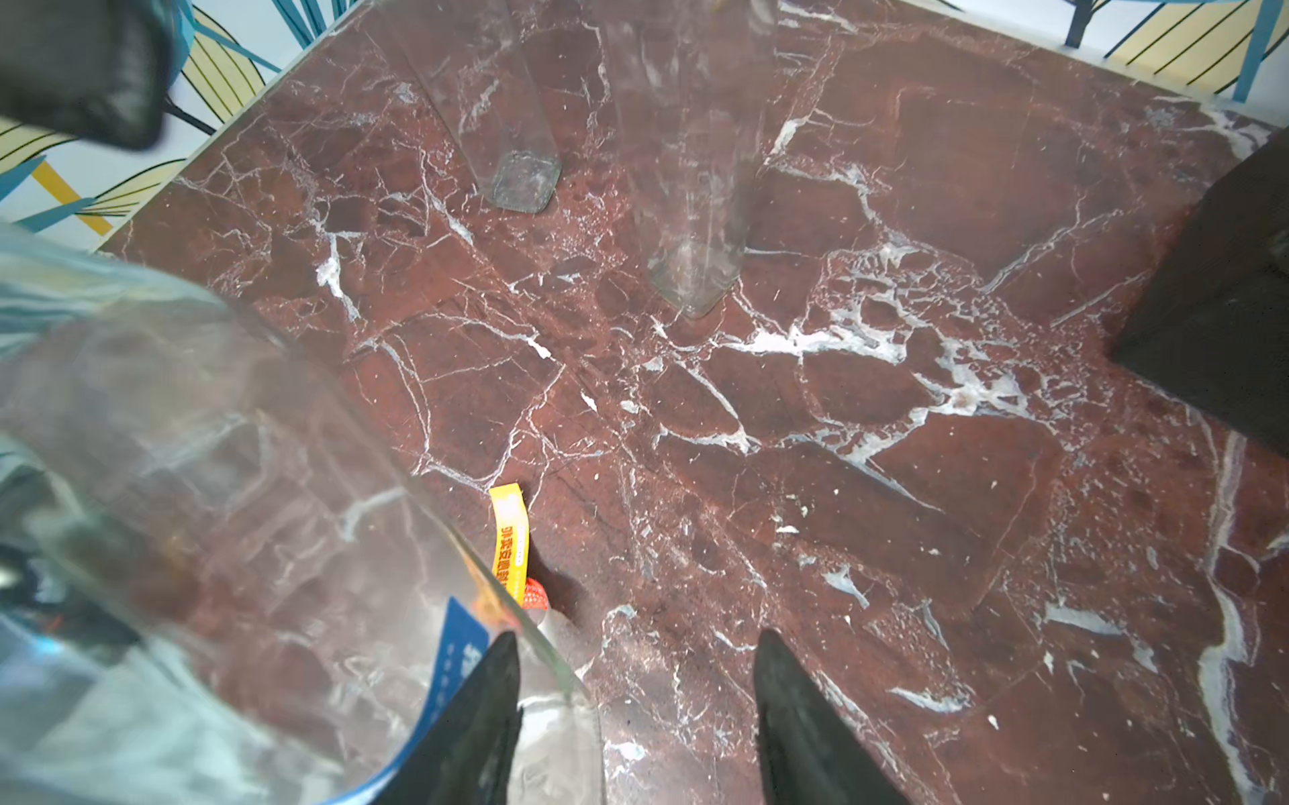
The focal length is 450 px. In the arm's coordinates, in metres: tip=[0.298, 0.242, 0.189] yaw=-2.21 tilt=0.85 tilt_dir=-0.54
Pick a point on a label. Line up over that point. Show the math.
Label: at (507, 498)
Spot straight below the gripper: (667, 614)
Error right in the picture ≈ -0.101 m
Error up in the picture ≈ 0.061 m
Picture right, in the arm's axes = (cos(yaw), sin(yaw)) = (cos(-2.21), sin(-2.21)) = (-0.597, -0.803)
Picture up, in the arm's axes = (-sin(yaw), cos(yaw)) = (0.803, -0.597)
Move = error right · picture right + error up · picture up = -0.101 · (-0.597, -0.803) + 0.061 · (0.803, -0.597) = (0.109, 0.045) m
Goal = tip + move = (0.298, 0.242) + (0.109, 0.045) = (0.407, 0.287) m
Length of the move = √(0.109² + 0.045²) = 0.118 m
Lined up already (within 0.02 m)? 0.118 ≥ 0.02, so no
